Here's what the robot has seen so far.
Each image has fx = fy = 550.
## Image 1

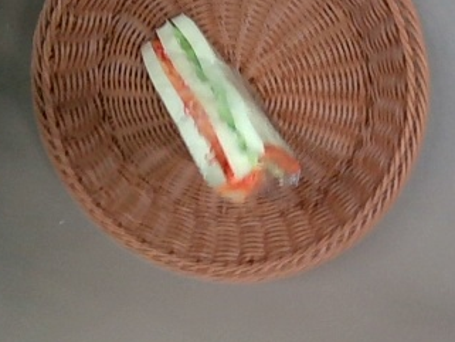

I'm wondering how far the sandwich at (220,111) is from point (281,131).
9.2 cm
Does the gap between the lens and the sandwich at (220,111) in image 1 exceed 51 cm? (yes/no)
no
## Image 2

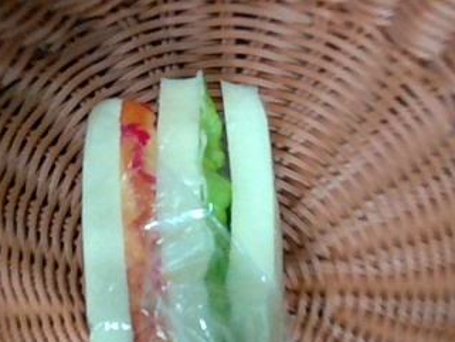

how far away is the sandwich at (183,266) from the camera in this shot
15.1 cm
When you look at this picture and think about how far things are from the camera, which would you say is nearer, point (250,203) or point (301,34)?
point (250,203)
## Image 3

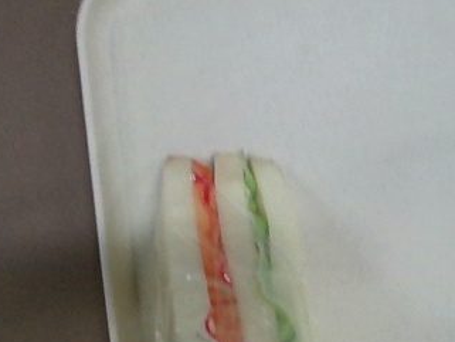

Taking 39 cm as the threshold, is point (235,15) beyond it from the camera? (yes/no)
no
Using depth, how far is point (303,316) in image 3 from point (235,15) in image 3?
13.1 cm
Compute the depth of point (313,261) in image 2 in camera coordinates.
20.9 cm
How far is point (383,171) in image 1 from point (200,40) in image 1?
16.8 cm
